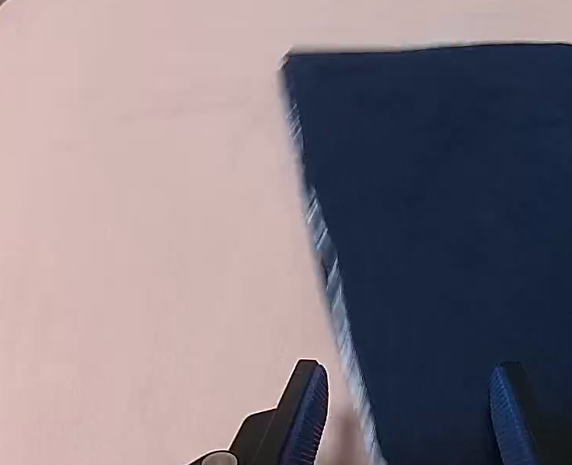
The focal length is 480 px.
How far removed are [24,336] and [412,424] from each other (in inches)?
7.74

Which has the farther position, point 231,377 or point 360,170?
point 360,170

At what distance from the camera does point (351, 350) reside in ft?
0.665

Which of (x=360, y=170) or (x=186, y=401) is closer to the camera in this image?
(x=186, y=401)

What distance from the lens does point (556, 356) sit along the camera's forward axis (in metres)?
0.186

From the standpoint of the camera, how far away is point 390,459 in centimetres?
17.5

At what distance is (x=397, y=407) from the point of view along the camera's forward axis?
18.6 centimetres

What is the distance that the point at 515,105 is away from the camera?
0.263 meters

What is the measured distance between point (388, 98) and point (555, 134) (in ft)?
0.339

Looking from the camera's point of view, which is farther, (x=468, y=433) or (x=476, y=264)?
(x=476, y=264)

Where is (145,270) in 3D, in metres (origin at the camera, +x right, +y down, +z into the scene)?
(-0.071, 0.018, 0.234)

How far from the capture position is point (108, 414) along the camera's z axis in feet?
0.650

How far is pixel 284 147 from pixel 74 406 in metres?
0.174

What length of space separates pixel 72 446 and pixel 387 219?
0.620ft

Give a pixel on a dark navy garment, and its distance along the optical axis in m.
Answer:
(507, 261), 0.213 m

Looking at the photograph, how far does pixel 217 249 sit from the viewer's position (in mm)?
236

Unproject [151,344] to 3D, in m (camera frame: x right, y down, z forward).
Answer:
(-0.064, 0.050, 0.214)

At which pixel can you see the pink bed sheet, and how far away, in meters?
(142, 183), 0.262 meters

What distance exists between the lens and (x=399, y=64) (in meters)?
0.288
